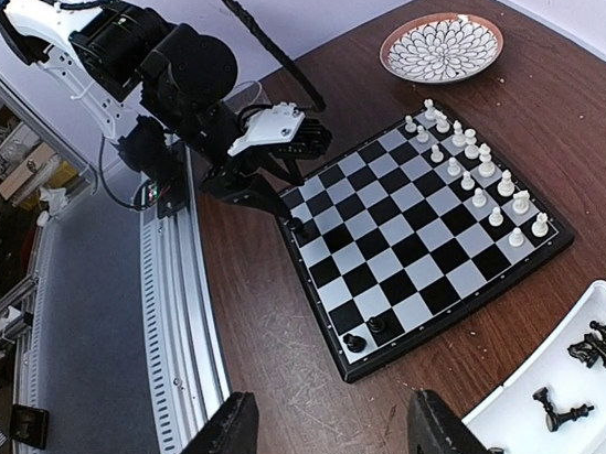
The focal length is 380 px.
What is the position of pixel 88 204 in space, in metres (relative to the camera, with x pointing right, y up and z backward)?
(-0.517, 0.049, -0.804)

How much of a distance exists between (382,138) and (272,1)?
1.409 ft

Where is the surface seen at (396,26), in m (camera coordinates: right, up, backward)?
(0.185, 0.402, -0.662)

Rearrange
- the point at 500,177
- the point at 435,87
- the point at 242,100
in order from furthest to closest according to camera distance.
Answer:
the point at 242,100 → the point at 435,87 → the point at 500,177

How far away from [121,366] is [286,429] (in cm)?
29.1

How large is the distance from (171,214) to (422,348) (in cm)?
47.0

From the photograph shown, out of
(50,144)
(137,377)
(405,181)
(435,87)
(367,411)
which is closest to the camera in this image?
(367,411)

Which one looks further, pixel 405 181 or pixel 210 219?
pixel 210 219

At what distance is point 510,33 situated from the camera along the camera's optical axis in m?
0.525

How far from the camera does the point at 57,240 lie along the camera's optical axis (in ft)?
2.614

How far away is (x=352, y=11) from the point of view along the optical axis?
735 mm

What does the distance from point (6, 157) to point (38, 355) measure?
1.968ft

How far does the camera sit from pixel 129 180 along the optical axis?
76.6 centimetres

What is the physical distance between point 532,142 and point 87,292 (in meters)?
0.775

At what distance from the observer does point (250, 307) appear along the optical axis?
46.5cm

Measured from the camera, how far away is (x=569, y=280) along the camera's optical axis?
0.311m

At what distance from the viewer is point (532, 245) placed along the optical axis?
334 mm

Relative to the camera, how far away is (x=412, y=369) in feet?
1.127

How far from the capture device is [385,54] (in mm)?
572

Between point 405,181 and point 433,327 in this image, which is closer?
point 433,327

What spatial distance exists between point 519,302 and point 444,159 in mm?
198

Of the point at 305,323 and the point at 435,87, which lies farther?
the point at 435,87

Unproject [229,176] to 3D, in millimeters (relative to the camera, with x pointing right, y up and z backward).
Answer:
(-72, 48, -357)
